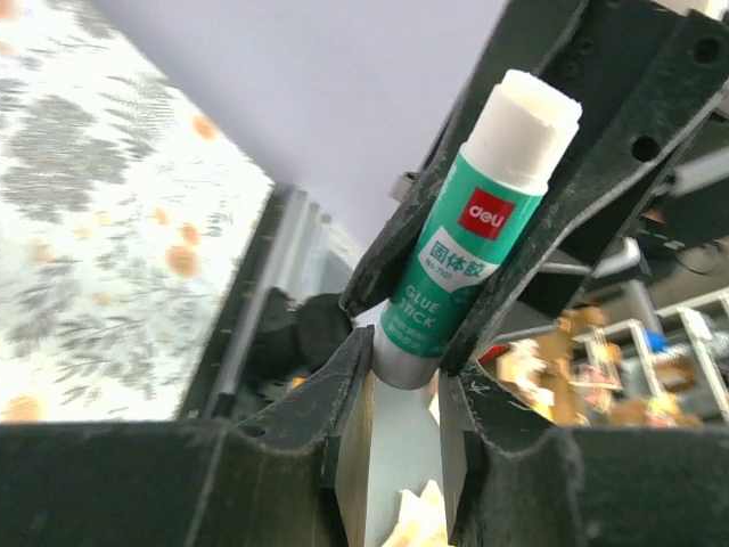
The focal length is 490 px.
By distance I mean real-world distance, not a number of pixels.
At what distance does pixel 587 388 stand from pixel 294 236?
353.3 centimetres

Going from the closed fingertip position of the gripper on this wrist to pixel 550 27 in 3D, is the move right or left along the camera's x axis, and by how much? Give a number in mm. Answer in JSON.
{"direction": "right", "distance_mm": 40}

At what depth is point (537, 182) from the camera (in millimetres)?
90

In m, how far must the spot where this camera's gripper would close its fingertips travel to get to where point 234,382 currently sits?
0.45

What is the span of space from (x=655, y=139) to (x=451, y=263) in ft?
0.24

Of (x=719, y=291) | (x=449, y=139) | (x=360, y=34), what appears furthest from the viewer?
(x=719, y=291)

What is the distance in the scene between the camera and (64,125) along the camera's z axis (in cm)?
52.6

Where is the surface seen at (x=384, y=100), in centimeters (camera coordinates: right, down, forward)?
(2.9, -24.4, 69.6)

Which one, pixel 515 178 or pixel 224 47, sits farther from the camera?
pixel 224 47

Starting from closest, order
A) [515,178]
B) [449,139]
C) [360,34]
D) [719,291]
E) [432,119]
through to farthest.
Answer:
[515,178] < [449,139] < [360,34] < [432,119] < [719,291]

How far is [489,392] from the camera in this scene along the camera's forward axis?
0.302 feet

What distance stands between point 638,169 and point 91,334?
0.47 meters

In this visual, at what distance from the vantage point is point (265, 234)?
71.6 centimetres

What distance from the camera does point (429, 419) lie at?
0.87 m

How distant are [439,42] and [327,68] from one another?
0.15 meters

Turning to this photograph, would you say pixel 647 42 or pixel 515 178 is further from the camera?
pixel 647 42

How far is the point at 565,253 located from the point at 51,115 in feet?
1.79

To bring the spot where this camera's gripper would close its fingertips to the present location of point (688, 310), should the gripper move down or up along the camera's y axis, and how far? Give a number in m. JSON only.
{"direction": "down", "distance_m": 0.279}

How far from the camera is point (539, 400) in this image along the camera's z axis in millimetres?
3036

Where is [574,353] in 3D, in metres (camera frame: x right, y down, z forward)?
(1.728, 0.661, 3.866)

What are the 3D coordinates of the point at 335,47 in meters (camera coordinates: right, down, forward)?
(-0.037, -0.297, 0.651)

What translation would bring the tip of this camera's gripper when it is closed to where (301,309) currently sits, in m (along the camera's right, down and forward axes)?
(-0.081, 0.019, 0.396)

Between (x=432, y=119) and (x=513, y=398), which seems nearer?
(x=513, y=398)

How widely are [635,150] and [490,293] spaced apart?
0.07m

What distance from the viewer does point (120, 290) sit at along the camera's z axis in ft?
1.65

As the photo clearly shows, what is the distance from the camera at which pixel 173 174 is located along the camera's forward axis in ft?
2.02

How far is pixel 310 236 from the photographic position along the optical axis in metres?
0.79
